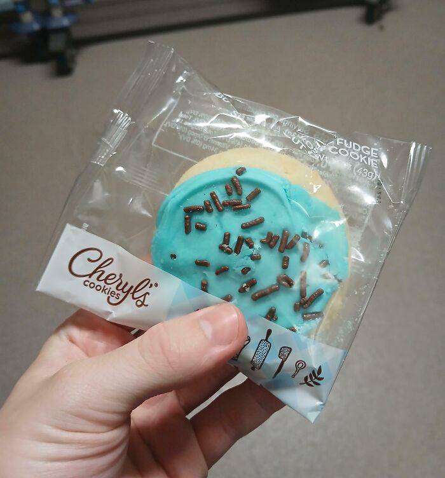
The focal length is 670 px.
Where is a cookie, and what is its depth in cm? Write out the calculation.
Location: (257, 236)
Edge pixels: (173, 190), (341, 281)
Span in pixels = √((341 - 173)² + (281 - 190)²) = 191 px
Actual span ≈ 7.2 cm
Depth = focal length · actual span / span in pixels = 670 · 7.2 / 191 = 25.3 cm
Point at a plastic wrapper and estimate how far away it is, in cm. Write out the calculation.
Location: (269, 227)
Edge pixels: (79, 177), (377, 269)
Span in pixels = √((377 - 79)² + (269 - 177)²) = 312 px
Actual span ≈ 12.0 cm
Depth = focal length · actual span / span in pixels = 670 · 12.0 / 312 = 25.8 cm
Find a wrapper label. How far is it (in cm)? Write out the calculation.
Location: (171, 298)
Edge pixels: (52, 255), (332, 384)
Span in pixels = √((332 - 52)² + (384 - 255)²) = 308 px
Actual span ≈ 11.6 cm
Depth = focal length · actual span / span in pixels = 670 · 11.6 / 308 = 25.2 cm
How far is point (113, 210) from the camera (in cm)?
27.0
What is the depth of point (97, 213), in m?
0.268
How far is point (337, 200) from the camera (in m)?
0.265
